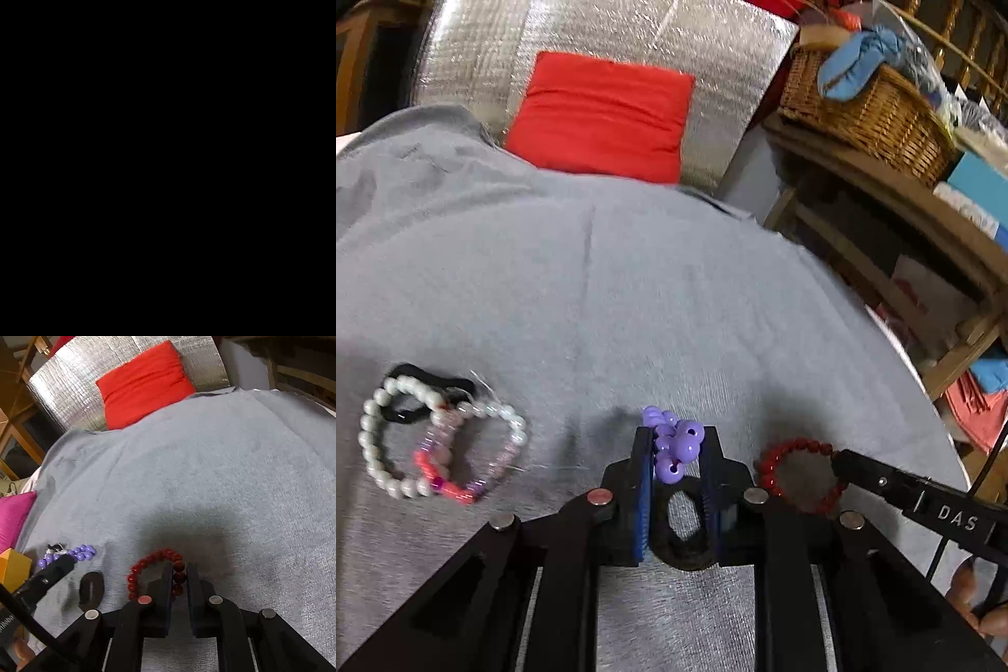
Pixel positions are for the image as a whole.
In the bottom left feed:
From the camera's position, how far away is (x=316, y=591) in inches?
3.04

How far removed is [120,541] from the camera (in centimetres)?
19.2

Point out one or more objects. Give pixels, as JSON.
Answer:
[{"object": "orange box", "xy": [11, 571]}, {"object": "red bead bracelet", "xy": [147, 568]}]

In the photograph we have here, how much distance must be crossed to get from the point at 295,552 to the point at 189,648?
112 mm

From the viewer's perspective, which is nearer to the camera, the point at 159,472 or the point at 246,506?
the point at 246,506

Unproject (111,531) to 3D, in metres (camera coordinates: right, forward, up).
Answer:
(-0.073, 0.210, -0.034)

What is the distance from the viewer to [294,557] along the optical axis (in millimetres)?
102

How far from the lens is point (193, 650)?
0.090 m

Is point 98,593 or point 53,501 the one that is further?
point 53,501

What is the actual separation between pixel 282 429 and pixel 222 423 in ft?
0.357

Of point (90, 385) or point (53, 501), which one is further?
point (90, 385)

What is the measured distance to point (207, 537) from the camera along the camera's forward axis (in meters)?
0.150

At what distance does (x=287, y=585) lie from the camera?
93 millimetres

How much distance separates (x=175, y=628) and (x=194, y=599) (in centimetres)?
6.0

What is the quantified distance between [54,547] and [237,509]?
0.287 m

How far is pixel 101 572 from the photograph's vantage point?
0.175m

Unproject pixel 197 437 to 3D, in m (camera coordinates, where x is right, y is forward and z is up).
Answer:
(0.048, 0.272, 0.114)

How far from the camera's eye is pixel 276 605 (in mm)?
87
